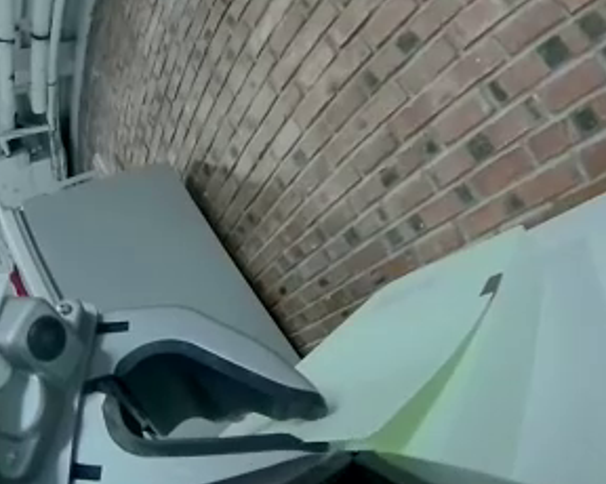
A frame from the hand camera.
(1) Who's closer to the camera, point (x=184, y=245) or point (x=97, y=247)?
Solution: Point (x=97, y=247)
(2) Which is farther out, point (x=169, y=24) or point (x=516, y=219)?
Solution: Point (x=169, y=24)
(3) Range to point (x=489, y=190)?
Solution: About 0.521 m
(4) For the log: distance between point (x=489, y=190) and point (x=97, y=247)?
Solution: About 0.957 m
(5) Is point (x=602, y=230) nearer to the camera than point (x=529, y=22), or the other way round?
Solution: Point (x=602, y=230)
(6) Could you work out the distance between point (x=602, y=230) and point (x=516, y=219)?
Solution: About 0.230 m
